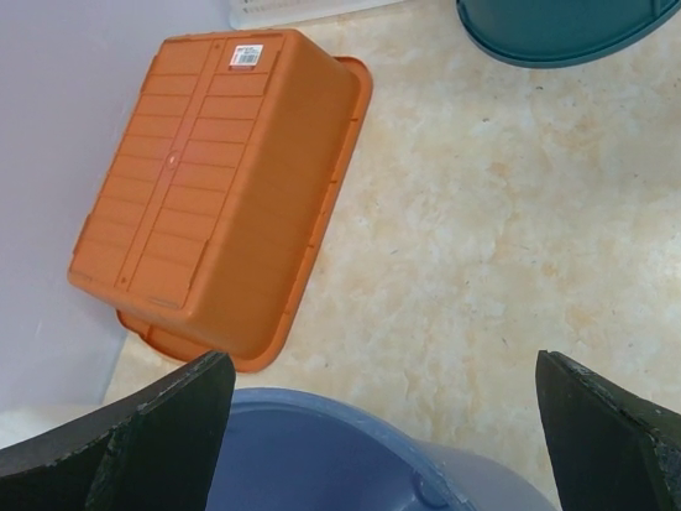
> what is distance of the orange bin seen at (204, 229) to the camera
About 51.0 centimetres
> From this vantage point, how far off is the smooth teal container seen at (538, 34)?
About 49.4 centimetres
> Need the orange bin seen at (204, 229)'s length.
About 38.3 centimetres
